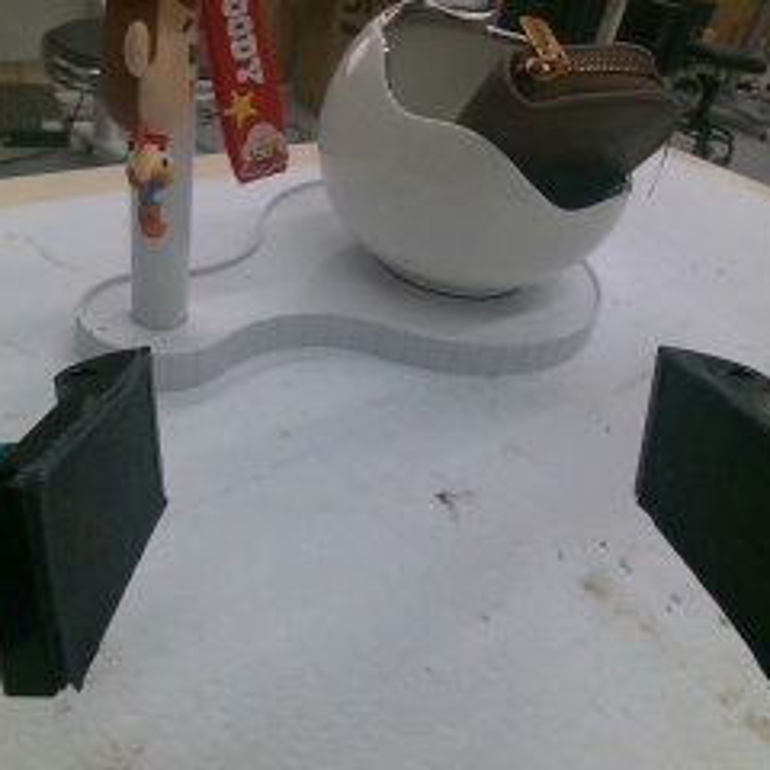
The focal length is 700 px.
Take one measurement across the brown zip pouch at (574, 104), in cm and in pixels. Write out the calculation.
Real span ≈ 6.0 cm
Endpoints: (515, 54), (639, 160)
Apparent span = √((639 − 515)² + (160 − 54)²) = 163 px
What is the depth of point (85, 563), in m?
0.08
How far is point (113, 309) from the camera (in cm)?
25.5
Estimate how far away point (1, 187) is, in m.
0.34
